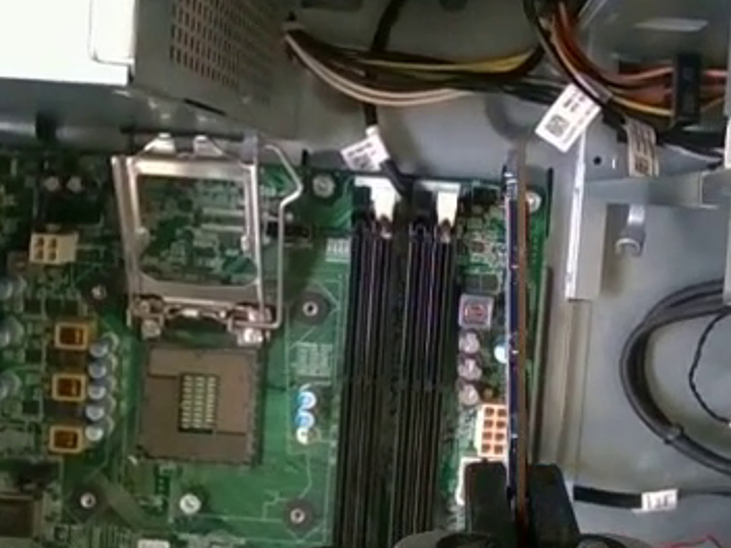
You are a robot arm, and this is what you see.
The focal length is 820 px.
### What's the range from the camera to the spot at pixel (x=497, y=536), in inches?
5 inches

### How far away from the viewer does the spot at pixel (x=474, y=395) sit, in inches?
11 inches

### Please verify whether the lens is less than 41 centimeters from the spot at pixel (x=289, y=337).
yes

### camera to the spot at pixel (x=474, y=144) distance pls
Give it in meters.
0.29 meters

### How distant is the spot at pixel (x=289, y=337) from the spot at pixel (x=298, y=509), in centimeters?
6 centimeters

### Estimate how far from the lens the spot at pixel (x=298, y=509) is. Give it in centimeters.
30 centimeters

